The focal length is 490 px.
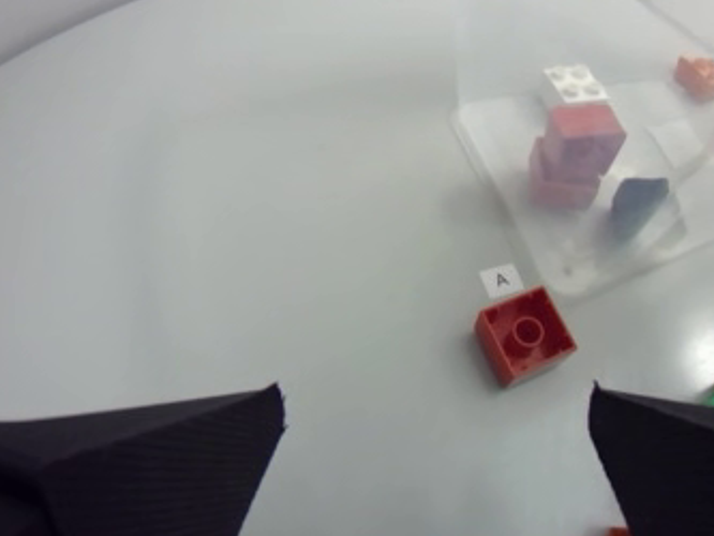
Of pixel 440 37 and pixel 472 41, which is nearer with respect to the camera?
pixel 472 41

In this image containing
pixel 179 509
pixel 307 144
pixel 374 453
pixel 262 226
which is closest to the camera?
pixel 179 509

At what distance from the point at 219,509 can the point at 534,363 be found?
0.15m

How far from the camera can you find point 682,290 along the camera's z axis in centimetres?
21.2

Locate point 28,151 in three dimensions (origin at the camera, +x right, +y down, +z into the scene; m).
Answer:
(-0.254, -0.087, 0.302)

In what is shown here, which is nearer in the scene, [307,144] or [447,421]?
[447,421]

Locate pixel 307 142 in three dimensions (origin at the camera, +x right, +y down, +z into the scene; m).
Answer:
(-0.030, -0.072, 0.274)

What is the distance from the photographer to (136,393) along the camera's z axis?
0.21 metres

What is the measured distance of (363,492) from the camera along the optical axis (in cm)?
18.6

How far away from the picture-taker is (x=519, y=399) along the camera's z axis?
19.7 cm

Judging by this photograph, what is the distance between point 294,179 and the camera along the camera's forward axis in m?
0.26

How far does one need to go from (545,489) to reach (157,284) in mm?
209

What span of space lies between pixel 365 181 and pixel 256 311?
90 mm

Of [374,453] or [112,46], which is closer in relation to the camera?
[374,453]

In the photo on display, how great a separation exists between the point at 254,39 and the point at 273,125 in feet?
0.32

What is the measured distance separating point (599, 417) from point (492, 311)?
106 mm

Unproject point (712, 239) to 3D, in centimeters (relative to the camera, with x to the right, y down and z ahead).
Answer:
(18.8, -1.6, 20.8)

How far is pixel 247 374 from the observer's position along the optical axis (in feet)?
0.70

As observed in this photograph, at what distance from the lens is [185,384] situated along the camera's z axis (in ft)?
0.70

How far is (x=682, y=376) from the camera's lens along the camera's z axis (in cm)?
19.2

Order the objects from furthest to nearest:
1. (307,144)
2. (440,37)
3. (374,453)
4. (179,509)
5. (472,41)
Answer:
(440,37)
(307,144)
(472,41)
(374,453)
(179,509)

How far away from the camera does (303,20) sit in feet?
1.09

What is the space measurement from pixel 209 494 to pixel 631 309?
211 millimetres
